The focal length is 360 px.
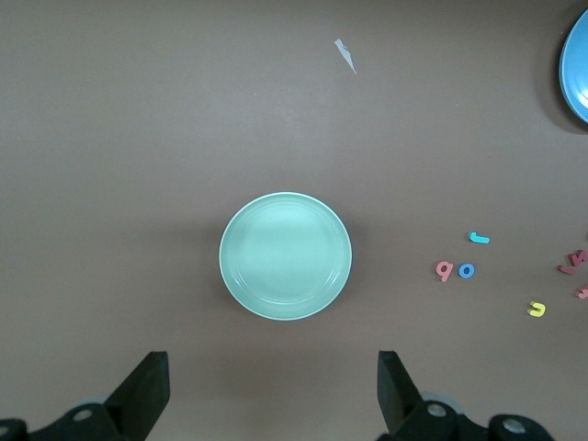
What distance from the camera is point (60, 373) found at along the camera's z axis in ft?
1.865

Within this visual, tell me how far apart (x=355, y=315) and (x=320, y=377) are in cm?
12.2

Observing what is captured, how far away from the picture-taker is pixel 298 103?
0.521 m

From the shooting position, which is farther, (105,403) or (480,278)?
(480,278)

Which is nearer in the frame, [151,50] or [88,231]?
[151,50]

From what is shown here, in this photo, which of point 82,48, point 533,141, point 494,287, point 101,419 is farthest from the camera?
point 494,287

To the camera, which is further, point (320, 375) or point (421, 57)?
point (320, 375)

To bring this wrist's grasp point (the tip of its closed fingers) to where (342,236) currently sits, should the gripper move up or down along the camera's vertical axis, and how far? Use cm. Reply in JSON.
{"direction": "up", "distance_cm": 4.4}

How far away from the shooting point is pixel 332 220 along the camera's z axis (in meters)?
0.539

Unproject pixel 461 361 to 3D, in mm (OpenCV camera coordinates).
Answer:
(283, 236, 608)

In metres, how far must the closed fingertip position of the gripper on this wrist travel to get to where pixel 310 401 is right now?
0.502

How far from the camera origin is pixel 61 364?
1.858ft

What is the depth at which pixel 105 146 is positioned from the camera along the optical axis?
1.686 feet

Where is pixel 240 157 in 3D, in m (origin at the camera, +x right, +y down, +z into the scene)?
(-0.084, -0.100, 0.529)

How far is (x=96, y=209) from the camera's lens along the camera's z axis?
529 mm

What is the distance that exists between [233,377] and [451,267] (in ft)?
1.310

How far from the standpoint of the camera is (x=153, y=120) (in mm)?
512

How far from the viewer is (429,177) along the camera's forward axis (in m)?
0.551

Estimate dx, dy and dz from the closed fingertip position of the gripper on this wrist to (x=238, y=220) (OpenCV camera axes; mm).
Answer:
(-76, -69, 365)

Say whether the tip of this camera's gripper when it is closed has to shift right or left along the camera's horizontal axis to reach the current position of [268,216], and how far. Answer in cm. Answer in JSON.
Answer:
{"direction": "left", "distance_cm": 3.2}

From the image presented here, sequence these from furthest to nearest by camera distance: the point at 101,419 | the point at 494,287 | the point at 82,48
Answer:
the point at 494,287 → the point at 82,48 → the point at 101,419

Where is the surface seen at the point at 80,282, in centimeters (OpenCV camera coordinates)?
(-33.5, 9.0, 54.6)

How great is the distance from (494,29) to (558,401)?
0.640 m

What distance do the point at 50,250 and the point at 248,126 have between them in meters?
0.353

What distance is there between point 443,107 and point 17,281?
0.699 metres

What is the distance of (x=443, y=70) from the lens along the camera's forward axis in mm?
525

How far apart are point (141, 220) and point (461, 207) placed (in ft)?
1.628
